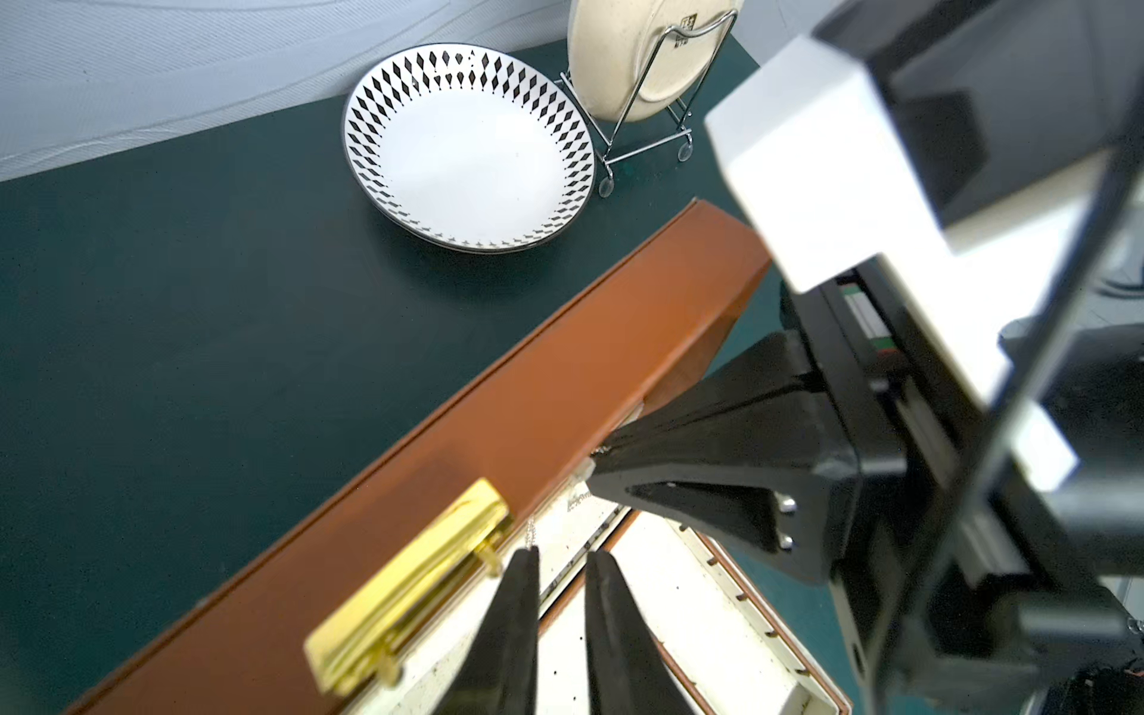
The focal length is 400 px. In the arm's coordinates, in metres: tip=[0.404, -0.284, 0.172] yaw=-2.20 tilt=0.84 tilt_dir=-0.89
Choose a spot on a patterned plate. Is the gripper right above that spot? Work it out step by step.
Patterned plate: at (471, 157)
Where the gripper would land: (494, 524)
Offset right in the image ≈ -0.031 m
Offset up in the image ≈ 0.246 m
Image right, in the arm's axes = (cos(yaw), sin(yaw)) = (cos(-2.20), sin(-2.20)) = (-0.589, -0.808)
Image up, in the arm's axes = (-sin(yaw), cos(yaw)) = (0.808, -0.589)
Move = offset right × image right + offset up × image up = -0.031 × (-0.589, -0.808) + 0.246 × (0.808, -0.589) = (0.217, -0.120) m
Target = tip + move = (0.404, -0.284) + (0.217, -0.120) = (0.621, -0.404) m
Length of the move = √(0.217² + (-0.120)²) = 0.248 m
Lined up (within 0.02 m)? 0.248 ≥ 0.02, so no
